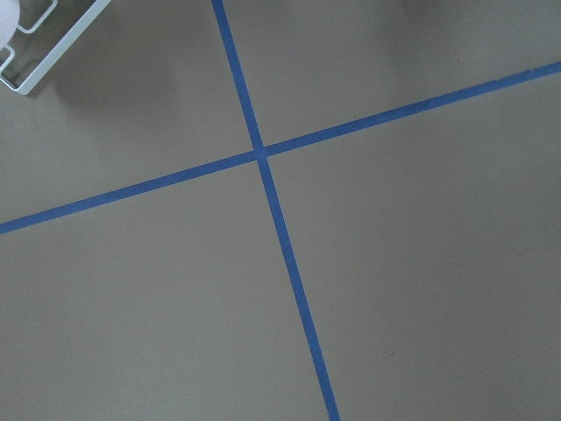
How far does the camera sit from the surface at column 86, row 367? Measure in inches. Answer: Approx. 15.1 in
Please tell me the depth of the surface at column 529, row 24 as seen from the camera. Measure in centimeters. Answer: Approx. 38.3 cm
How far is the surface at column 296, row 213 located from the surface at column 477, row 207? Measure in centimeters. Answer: Approx. 16.9 cm
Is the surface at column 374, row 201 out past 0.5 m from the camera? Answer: Nope
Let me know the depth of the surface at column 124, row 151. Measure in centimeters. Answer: Approx. 38.6 cm
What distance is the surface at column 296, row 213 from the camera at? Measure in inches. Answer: Approx. 15.1 in
